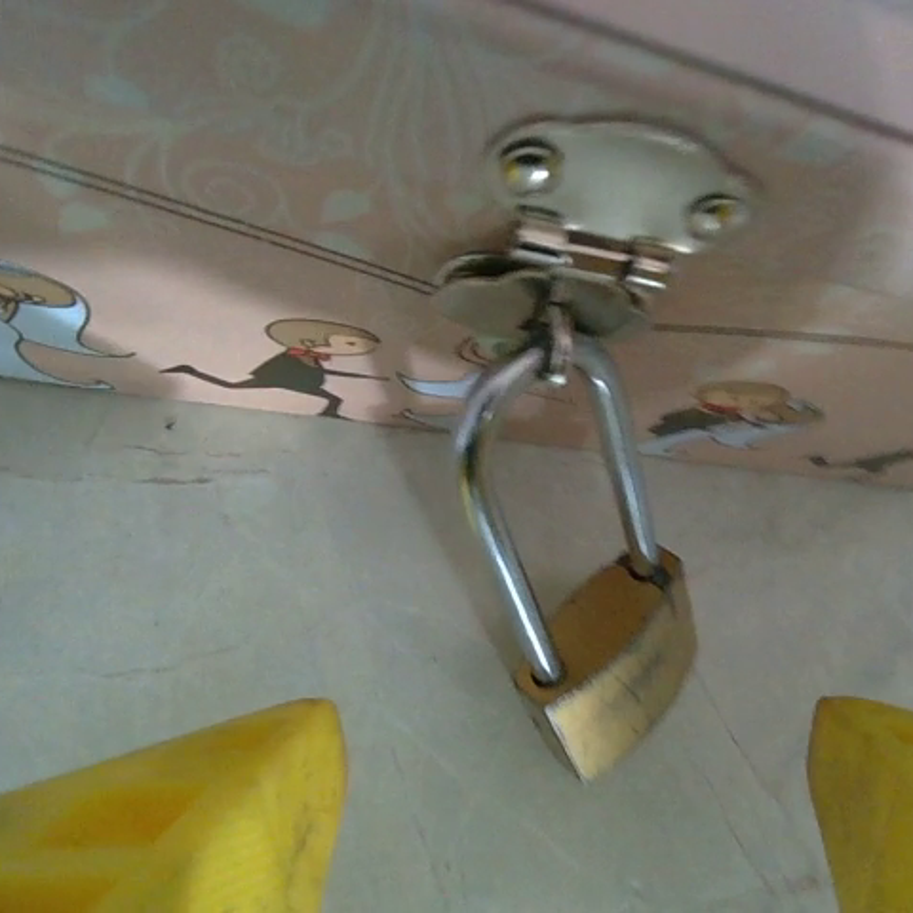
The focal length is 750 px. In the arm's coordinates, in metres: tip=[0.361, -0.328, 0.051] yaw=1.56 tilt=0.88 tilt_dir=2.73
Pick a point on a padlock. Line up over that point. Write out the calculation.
Padlock: at (609, 657)
Where the gripper would land: (539, 739)
Gap right in the picture ≈ 0.007 m
Gap up in the picture ≈ 0.010 m
Picture right, in the arm's axes = (cos(yaw), sin(yaw)) = (cos(1.56), sin(1.56)) = (0.011, 1.000)
Picture up, in the arm's axes = (-sin(yaw), cos(yaw)) = (-1.000, 0.011)
Move = gap right × picture right + gap up × picture up = 0.007 × (0.011, 1.000) + 0.010 × (-1.000, 0.011) = (-0.010, 0.007) m
New position = tip + move = (0.361, -0.328) + (-0.010, 0.007) = (0.351, -0.321) m
Distance to move = √((-0.010)² + 0.007²) = 0.012 m
Already lined up (within 0.02 m)? 0.012 < 0.02, so yes
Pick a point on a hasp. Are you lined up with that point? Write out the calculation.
Hasp: at (581, 217)
Where the gripper would land: (539, 739)
Gap right in the picture ≈ -0.018 m, ignoring height (the point only appears right of the landing spot because of the viewpoint)
Gap up in the picture ≈ 0.043 m
Picture right, in the arm's axes = (cos(yaw), sin(yaw)) = (cos(1.56), sin(1.56)) = (0.011, 1.000)
Picture up, in the arm's axes = (-sin(yaw), cos(yaw)) = (-1.000, 0.011)
Move = gap right × picture right + gap up × picture up = -0.018 × (0.011, 1.000) + 0.043 × (-1.000, 0.011) = (-0.043, -0.018) m
New position = tip + move = (0.361, -0.328) + (-0.043, -0.018) = (0.318, -0.346) m
Distance to move = √((-0.043)² + (-0.018)²) = 0.047 m
Lined up (within 0.02 m)? 0.047 ≥ 0.02, so no
